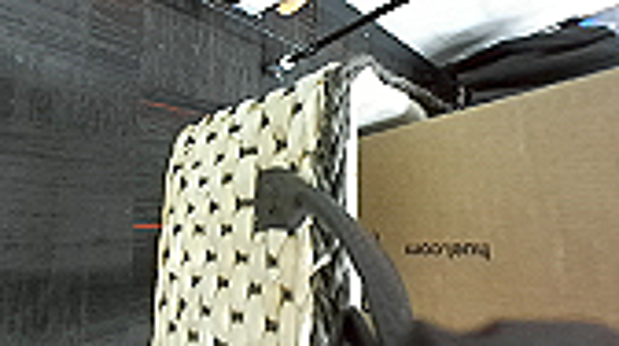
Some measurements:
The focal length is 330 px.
Guess how far the spot at pixel column 160, row 16 is from the lens.
Along the camera's viewing axis, the spot at pixel column 160, row 16 is 76.7 cm out.
